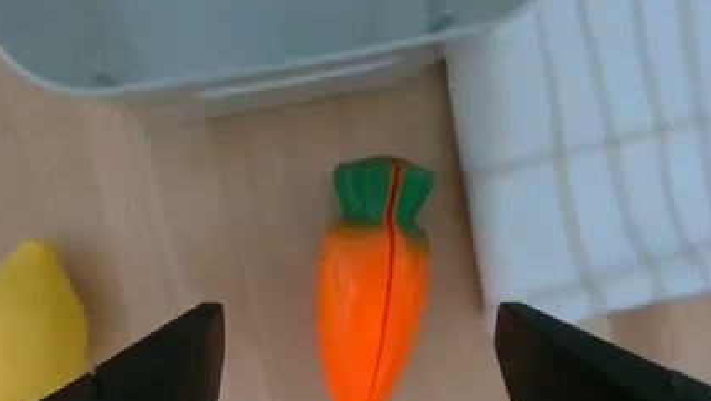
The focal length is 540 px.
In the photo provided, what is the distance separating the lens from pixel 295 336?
0.203m

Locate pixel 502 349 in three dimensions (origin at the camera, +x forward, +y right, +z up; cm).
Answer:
(10.5, 2.8, -2.9)

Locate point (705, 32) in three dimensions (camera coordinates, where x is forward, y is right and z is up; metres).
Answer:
(0.218, 0.132, 0.063)

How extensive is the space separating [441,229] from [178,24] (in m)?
0.124

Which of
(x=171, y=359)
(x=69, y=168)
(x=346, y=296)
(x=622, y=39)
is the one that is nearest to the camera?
(x=171, y=359)

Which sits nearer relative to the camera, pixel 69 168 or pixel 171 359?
pixel 171 359

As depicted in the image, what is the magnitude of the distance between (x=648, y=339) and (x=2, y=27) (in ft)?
0.796

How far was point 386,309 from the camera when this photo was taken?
17.2 cm

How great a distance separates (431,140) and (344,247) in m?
0.064

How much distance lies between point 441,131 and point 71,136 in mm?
139

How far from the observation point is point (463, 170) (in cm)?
20.3

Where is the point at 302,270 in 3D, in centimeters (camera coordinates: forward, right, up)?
(20.4, -2.0, -2.7)

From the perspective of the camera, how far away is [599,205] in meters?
0.208

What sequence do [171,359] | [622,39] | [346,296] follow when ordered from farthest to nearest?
1. [622,39]
2. [346,296]
3. [171,359]

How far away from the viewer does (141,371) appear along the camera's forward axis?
7.1 centimetres

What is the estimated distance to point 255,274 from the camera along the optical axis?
201 millimetres

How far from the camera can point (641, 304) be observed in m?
0.201

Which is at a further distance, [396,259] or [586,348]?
[396,259]

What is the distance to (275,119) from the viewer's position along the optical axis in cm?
20.5

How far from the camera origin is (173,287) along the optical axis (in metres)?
0.197

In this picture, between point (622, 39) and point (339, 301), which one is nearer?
point (339, 301)

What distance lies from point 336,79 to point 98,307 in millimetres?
120

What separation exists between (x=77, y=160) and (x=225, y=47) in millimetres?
68
